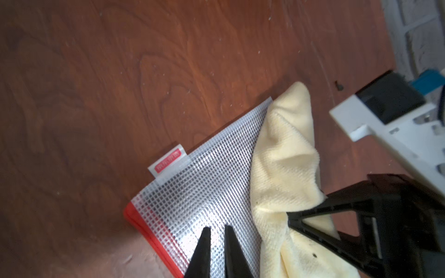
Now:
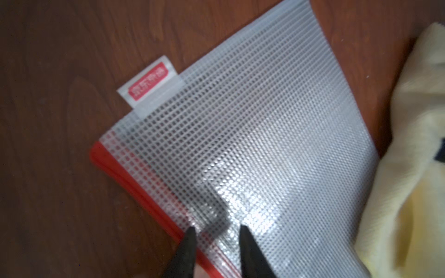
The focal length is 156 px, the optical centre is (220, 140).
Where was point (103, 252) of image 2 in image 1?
out of view
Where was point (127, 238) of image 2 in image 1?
out of view
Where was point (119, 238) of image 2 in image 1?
out of view
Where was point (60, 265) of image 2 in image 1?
out of view
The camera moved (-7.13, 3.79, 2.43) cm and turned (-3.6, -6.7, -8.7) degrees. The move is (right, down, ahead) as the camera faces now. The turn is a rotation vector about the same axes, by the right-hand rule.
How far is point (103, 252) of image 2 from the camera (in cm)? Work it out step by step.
Same point in image 1: out of view, so can't triangulate
Depth ≈ 8.6 cm
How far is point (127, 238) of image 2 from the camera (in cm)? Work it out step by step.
Same point in image 1: out of view, so can't triangulate
Depth ≈ 8.9 cm
